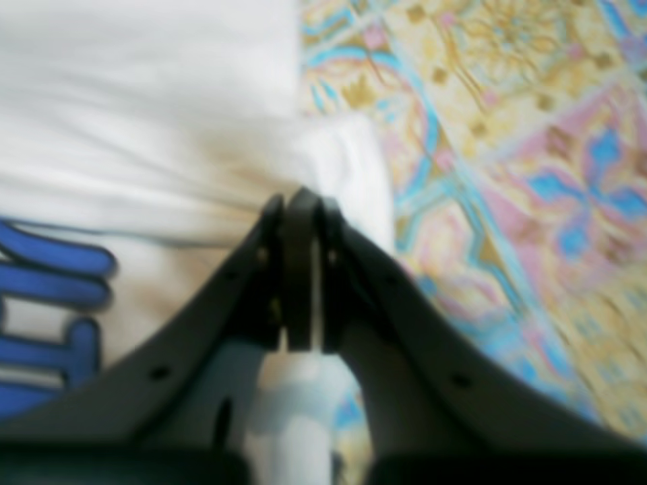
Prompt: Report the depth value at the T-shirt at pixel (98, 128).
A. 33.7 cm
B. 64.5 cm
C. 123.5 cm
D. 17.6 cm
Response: D. 17.6 cm

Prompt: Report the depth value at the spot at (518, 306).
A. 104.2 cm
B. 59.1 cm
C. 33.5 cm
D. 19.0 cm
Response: D. 19.0 cm

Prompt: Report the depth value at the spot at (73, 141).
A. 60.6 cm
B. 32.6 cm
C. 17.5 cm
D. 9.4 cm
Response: C. 17.5 cm

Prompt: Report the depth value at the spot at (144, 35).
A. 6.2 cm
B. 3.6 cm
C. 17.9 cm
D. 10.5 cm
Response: C. 17.9 cm

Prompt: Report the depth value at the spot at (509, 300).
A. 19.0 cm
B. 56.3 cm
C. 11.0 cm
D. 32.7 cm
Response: A. 19.0 cm

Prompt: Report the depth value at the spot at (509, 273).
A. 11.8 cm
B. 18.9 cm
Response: B. 18.9 cm

